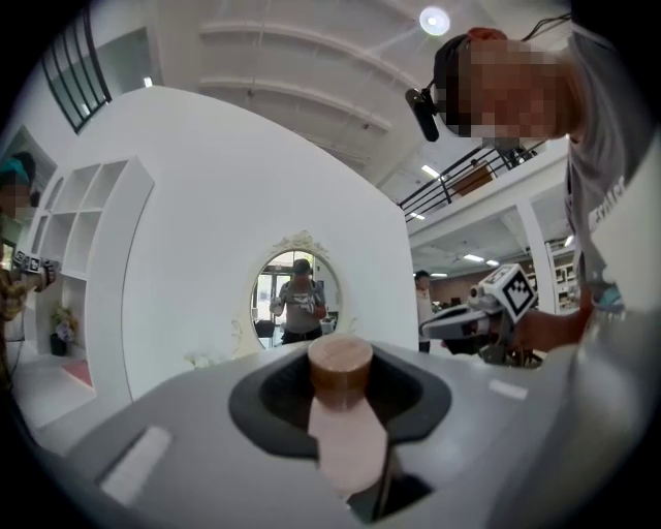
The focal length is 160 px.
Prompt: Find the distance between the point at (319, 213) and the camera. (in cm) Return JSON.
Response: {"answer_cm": 97.4}

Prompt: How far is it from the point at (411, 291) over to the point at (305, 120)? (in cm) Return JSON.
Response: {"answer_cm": 553.5}

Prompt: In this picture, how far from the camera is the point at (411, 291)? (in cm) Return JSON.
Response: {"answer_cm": 122.0}

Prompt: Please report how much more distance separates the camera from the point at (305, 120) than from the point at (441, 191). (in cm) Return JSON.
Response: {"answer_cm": 76.6}

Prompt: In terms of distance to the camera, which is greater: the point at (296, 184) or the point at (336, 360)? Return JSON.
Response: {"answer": "point at (296, 184)"}

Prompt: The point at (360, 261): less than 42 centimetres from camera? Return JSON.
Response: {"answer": false}

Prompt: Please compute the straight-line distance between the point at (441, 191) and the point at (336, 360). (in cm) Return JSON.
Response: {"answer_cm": 421.2}

